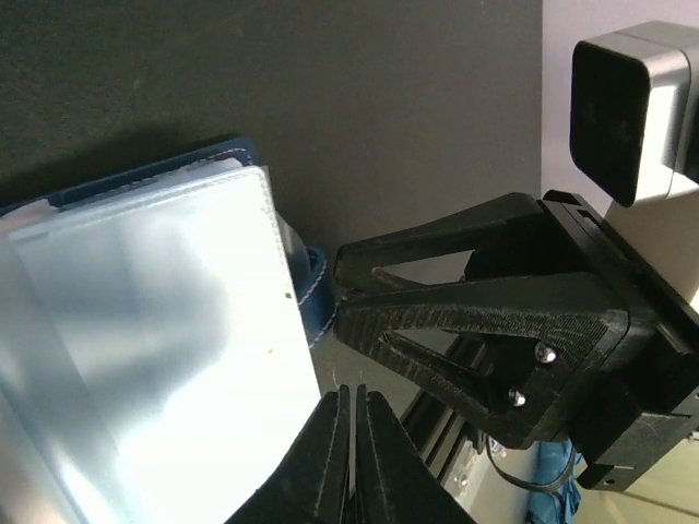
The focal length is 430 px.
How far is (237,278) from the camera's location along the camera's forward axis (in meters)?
0.11

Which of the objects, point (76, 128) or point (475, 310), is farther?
point (475, 310)

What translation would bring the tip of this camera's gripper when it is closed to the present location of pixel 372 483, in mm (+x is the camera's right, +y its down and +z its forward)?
(3, -2, -36)

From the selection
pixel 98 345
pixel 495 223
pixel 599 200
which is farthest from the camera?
pixel 599 200

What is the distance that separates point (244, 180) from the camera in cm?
10.5

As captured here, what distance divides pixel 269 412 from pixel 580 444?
0.335 feet

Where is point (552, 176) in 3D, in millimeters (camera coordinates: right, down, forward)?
(283, -125, 598)

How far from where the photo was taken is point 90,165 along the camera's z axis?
95mm

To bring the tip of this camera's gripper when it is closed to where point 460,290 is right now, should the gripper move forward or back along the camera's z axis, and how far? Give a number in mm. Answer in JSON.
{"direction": "forward", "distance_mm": 35}

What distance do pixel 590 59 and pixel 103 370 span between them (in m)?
0.15

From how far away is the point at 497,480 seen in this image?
466mm

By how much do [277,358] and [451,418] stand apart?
0.790 ft

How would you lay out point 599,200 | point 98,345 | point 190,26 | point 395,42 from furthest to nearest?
point 599,200 → point 395,42 → point 190,26 → point 98,345

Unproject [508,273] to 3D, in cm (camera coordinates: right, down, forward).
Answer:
(6.3, 0.3, 17.0)

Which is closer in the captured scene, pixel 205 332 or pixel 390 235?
pixel 205 332

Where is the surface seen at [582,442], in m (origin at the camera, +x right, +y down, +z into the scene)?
(0.076, 0.058, 0.139)

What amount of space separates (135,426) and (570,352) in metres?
0.12

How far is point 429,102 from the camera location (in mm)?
246

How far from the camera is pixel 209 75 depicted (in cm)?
11.9

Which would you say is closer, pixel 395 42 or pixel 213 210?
pixel 213 210

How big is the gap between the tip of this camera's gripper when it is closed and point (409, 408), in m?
0.18

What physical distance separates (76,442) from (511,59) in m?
0.44

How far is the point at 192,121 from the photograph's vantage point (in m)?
0.12

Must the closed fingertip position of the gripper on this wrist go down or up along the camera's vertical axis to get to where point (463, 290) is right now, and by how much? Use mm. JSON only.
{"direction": "up", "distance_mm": 25}

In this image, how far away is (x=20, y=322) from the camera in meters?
0.08

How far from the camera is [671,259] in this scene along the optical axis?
0.13 m

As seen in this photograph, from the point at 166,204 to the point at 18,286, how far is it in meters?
0.03
